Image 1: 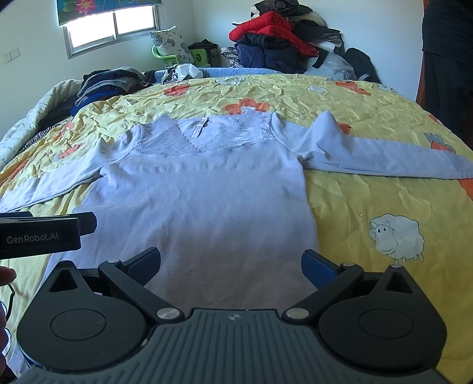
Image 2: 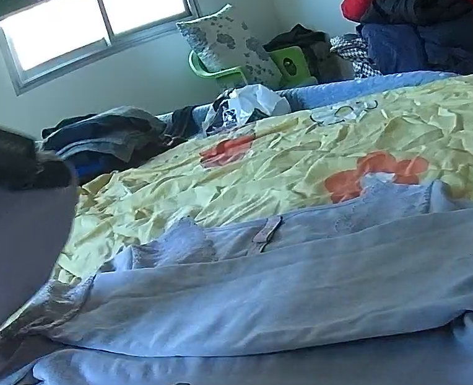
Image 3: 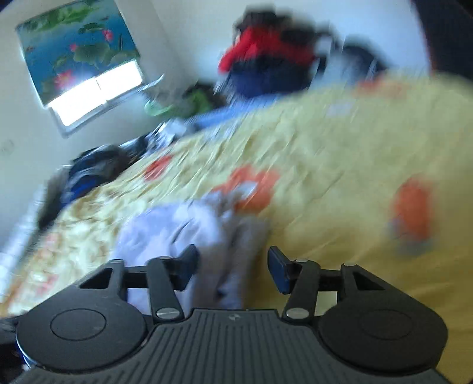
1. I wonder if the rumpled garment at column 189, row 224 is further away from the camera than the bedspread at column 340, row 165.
no
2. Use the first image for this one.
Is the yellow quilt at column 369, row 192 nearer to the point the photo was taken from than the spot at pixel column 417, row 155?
yes
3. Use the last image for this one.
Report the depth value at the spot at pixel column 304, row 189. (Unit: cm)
approximately 22.9 centimetres
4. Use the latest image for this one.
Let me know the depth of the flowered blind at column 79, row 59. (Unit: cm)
approximately 148.6 centimetres
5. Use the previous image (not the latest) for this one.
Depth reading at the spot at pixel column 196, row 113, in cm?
approximately 128.5 centimetres
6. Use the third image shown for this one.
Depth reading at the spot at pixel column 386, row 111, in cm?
approximately 29.5 centimetres
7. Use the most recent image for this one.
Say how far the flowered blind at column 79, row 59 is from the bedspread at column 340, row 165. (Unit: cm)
approximately 248.1 centimetres
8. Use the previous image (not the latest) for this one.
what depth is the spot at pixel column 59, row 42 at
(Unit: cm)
approximately 218.5 centimetres
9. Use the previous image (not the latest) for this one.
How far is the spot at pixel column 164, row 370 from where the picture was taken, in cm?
approximately 25.4 centimetres
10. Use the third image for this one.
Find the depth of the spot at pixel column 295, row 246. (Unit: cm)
approximately 17.6 centimetres
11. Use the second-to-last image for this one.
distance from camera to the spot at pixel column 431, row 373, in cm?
approximately 17.5 centimetres
